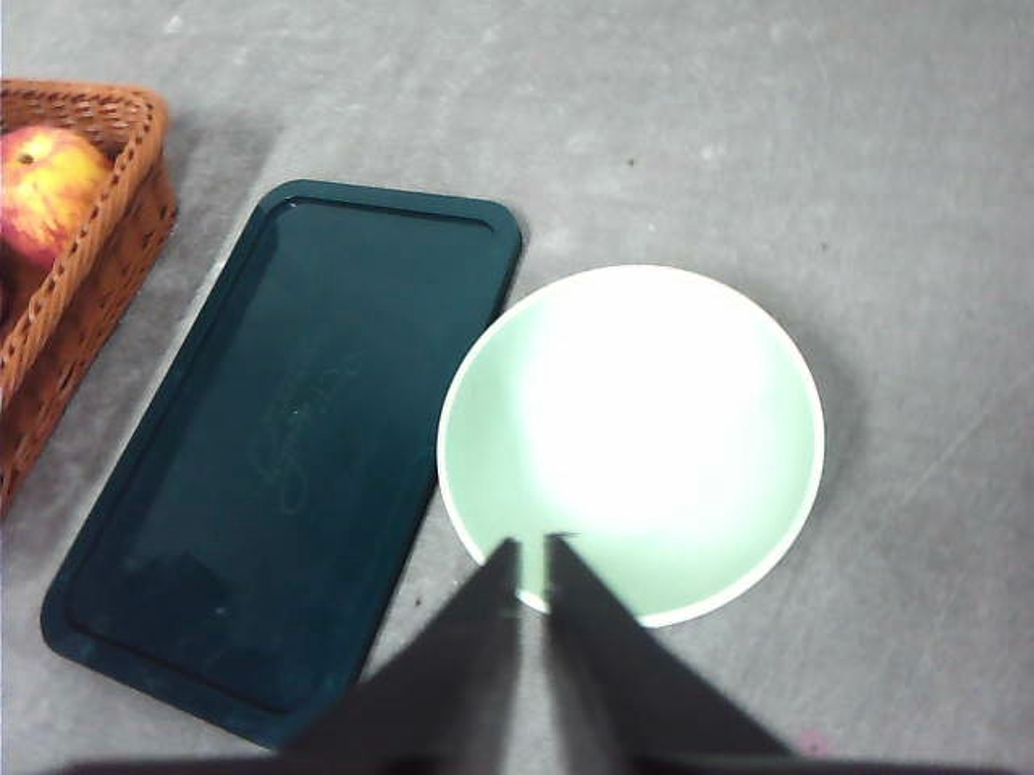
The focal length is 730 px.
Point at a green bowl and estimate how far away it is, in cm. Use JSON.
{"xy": [634, 412], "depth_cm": 32.3}
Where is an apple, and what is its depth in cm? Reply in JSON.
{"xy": [55, 173], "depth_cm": 37.1}
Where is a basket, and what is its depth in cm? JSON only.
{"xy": [52, 343], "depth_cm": 36.9}
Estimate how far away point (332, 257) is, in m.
0.395
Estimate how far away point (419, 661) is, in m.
0.084
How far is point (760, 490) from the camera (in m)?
0.275
